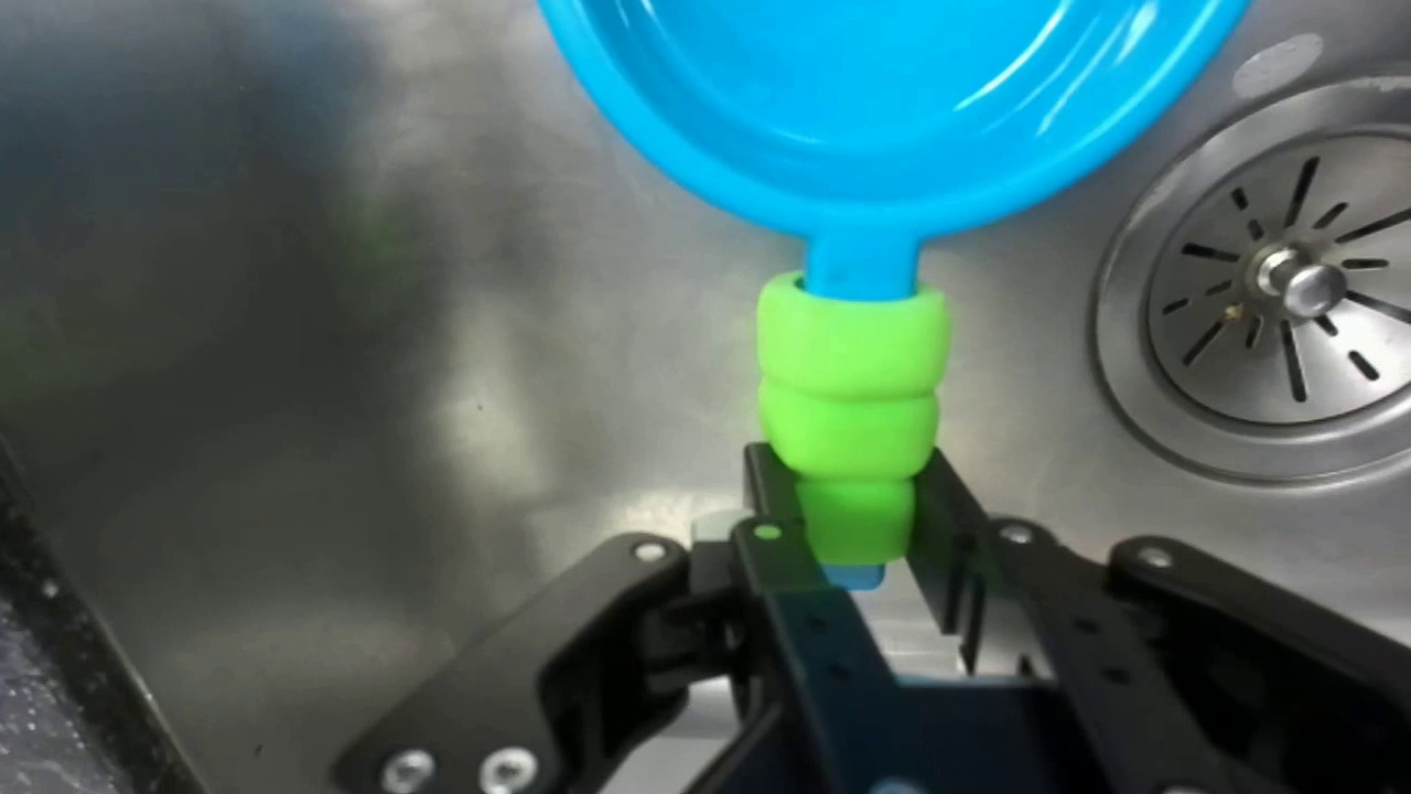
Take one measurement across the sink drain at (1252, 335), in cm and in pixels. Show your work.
True size ≈ 10.5 cm
Edge pixels: (1252, 114), (1252, 476)
Apparent size = 476 − 114 = 362 px
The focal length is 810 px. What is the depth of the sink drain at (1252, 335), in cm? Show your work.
Depth = focal length × true size ÷ apparent size = 810 × 10.5 ÷ 362 = 23.5 cm
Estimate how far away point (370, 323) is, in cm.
24.0
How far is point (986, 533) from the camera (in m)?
0.13
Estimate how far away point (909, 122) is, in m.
0.15
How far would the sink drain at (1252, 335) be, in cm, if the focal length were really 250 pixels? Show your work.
Depth = focal length × true size ÷ apparent size = 250 × 10.5 ÷ 362 = 7.3 cm
